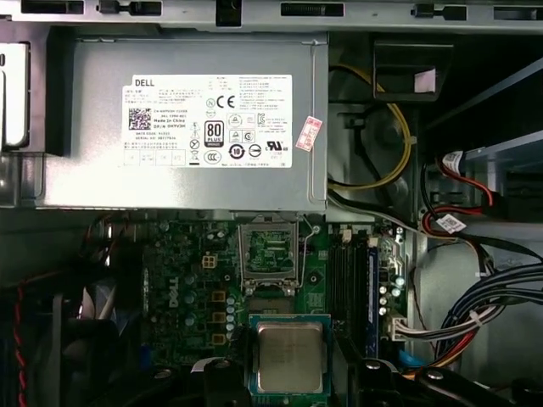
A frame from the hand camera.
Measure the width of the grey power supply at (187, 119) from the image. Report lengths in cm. 7.9
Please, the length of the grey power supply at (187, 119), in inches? 4.6
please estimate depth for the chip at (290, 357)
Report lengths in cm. 15.1
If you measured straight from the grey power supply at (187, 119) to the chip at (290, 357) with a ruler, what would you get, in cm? 11.8
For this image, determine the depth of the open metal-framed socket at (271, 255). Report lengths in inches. 11.5
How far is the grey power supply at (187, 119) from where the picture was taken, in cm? 15.3
